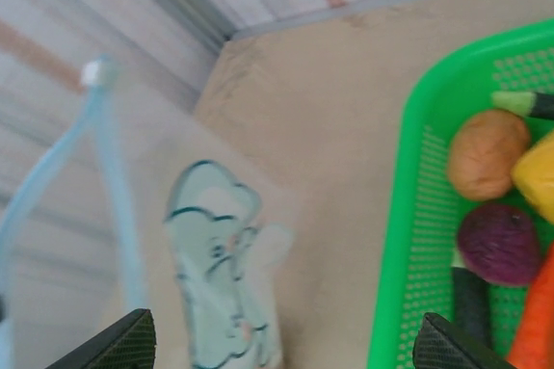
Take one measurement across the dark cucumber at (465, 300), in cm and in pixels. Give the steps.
True span ≈ 2.6 cm
Edge pixels: (454, 301), (487, 299)
Span in the image = sqrt((487 - 454)^2 + (301 - 299)^2) = 33 px
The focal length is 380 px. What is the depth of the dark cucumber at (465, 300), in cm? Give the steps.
Depth = focal length * true span / span in the image = 380 * 2.6 / 33 = 29.9 cm
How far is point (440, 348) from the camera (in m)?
0.08
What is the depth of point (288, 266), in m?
0.46
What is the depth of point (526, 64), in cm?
30.4
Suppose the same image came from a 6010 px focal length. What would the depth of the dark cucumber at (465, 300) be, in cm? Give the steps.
Depth = focal length * true span / span in the image = 6010 * 2.6 / 33 = 473.5 cm
